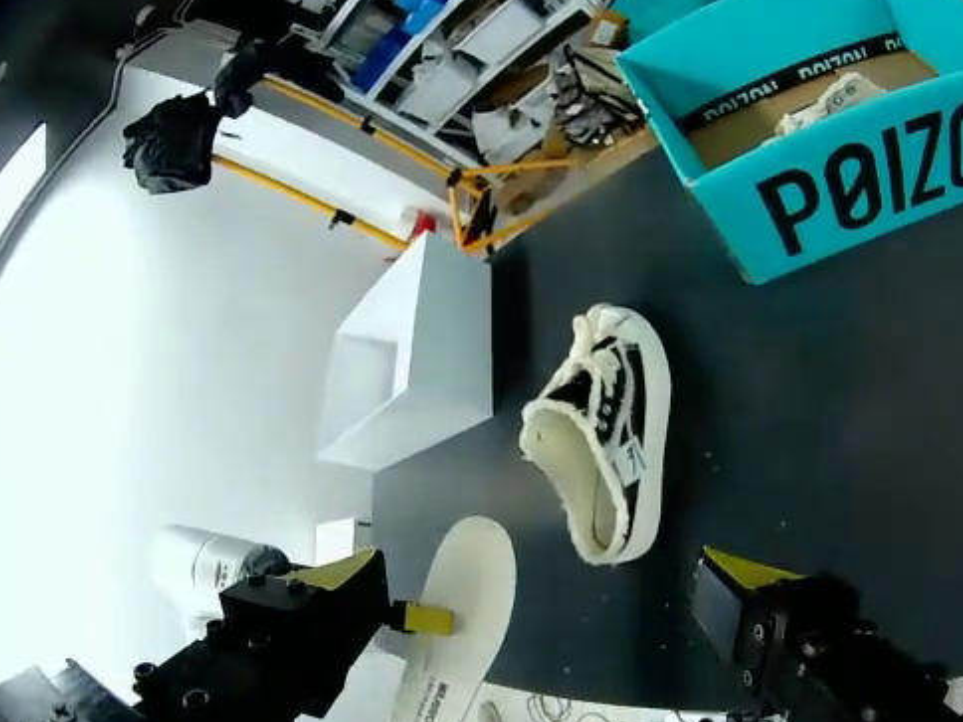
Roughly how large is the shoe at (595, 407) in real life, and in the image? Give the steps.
Actual span ≈ 25.3 cm
Opposite edges: (583, 559), (604, 303)
Span in pixels = √((604 − 583)² + (559 − 303)²) = 257 px
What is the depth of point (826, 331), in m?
0.30
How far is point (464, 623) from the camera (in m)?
0.31
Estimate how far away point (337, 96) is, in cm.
136.9
